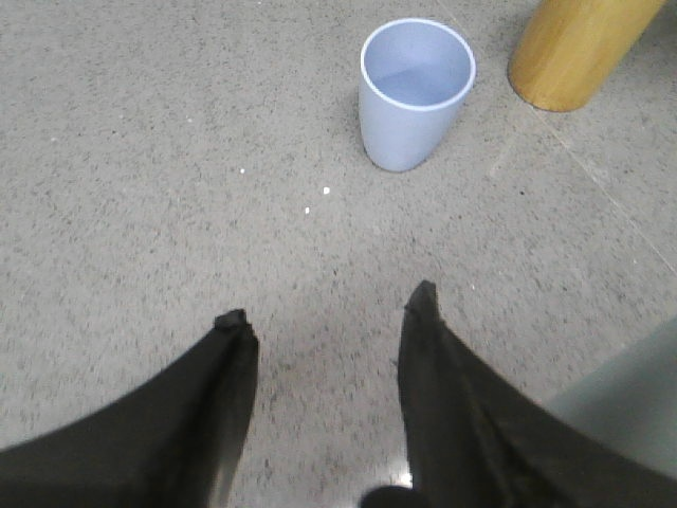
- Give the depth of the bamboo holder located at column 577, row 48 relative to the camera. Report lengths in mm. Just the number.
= 403
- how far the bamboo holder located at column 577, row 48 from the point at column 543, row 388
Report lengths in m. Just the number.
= 0.258
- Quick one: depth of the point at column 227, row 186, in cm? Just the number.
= 42.8
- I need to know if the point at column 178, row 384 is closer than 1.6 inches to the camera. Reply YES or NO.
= NO
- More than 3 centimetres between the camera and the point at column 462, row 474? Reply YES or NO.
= YES
